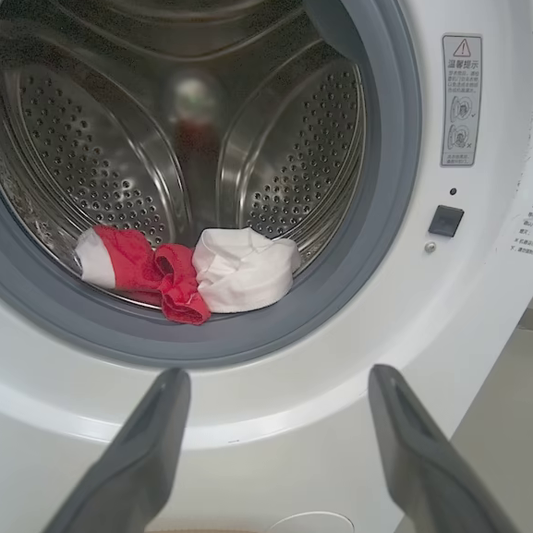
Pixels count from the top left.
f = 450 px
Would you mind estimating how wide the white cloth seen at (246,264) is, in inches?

3.6 in

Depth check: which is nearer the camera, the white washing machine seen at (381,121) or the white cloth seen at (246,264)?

the white washing machine

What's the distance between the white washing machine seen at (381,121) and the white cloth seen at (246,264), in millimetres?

169 mm

